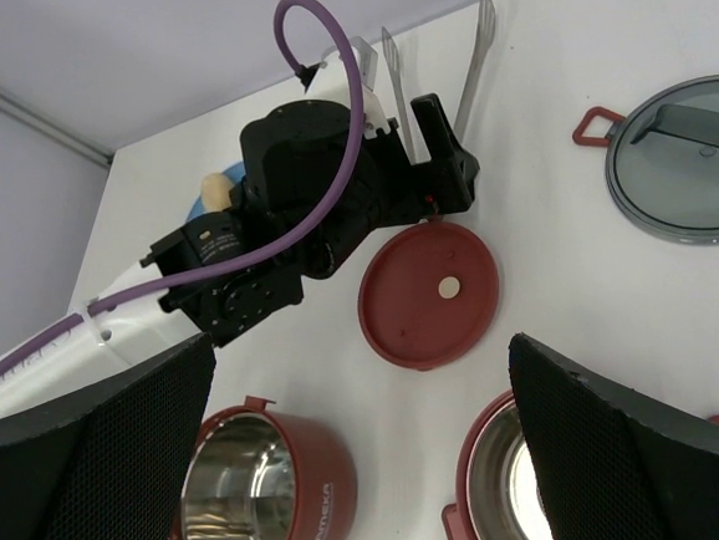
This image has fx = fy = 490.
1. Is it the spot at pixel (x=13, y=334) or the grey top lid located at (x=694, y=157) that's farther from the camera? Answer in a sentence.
Of the spot at pixel (x=13, y=334) and the grey top lid located at (x=694, y=157), the more remote from the camera is the spot at pixel (x=13, y=334).
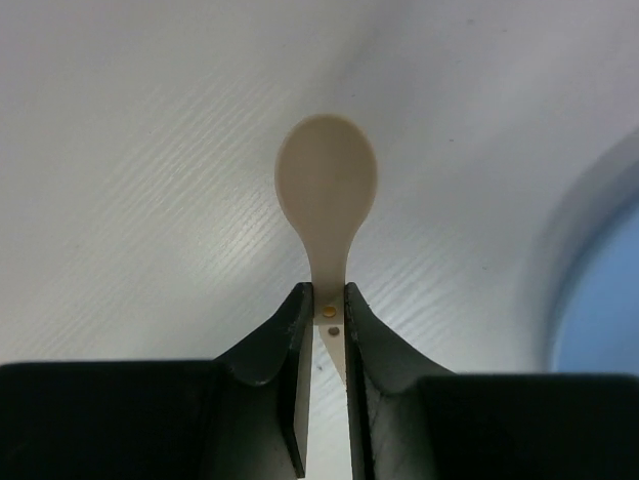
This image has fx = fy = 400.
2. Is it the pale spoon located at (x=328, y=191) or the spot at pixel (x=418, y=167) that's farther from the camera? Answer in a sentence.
Of the pale spoon located at (x=328, y=191) and the spot at pixel (x=418, y=167), the more remote from the camera is the spot at pixel (x=418, y=167).
